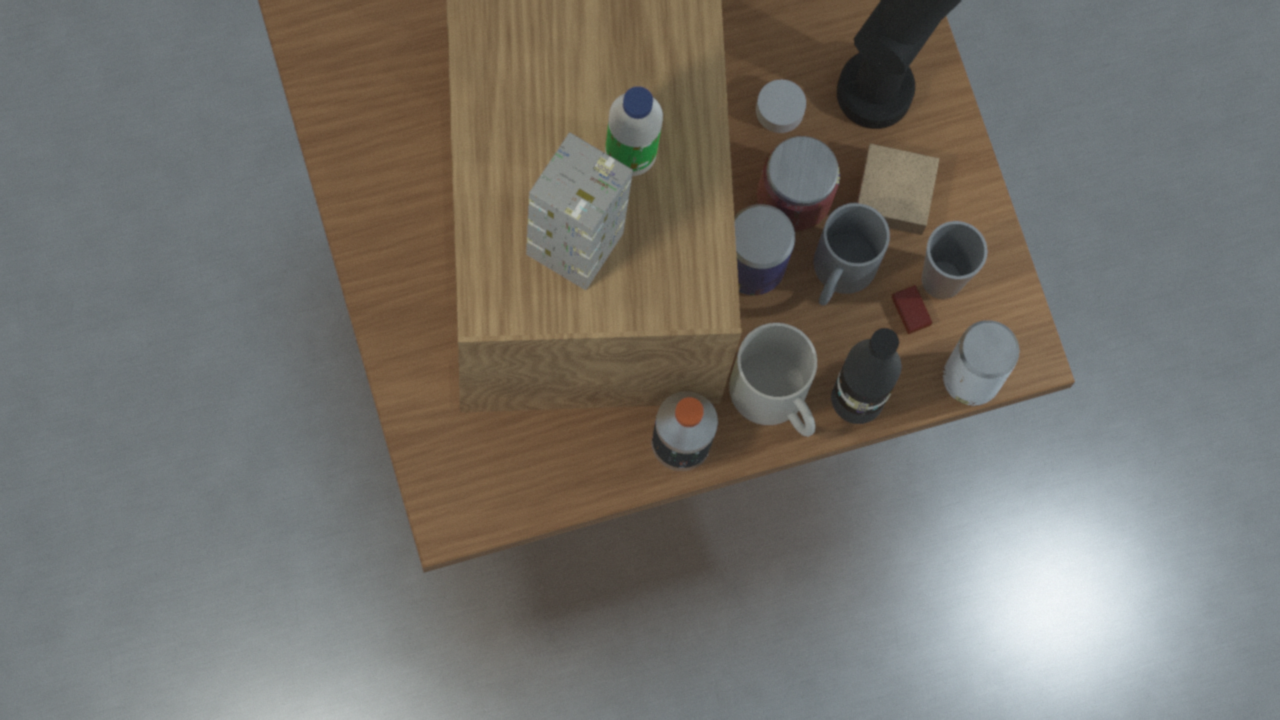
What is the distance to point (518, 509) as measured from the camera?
3270mm

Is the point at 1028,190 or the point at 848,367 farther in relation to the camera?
the point at 1028,190

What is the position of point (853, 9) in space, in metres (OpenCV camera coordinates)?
(0.248, -0.407, 3.450)

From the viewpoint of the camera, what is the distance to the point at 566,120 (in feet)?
10.15

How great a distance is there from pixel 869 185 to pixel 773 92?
15.5cm

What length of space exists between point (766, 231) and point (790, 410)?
19.8 centimetres

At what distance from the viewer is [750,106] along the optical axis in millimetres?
3411

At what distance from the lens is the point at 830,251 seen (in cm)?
326.0

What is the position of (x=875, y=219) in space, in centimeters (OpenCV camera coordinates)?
(26.1, -15.5, 329.1)

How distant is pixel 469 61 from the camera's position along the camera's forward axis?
3105mm

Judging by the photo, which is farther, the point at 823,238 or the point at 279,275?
the point at 279,275

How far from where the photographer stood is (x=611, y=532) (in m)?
3.91

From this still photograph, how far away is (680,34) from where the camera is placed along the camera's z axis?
3126 mm

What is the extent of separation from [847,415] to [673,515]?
670 millimetres

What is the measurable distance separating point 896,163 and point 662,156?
1.259 ft

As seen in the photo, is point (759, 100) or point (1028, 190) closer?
point (759, 100)

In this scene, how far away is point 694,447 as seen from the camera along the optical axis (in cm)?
319.8
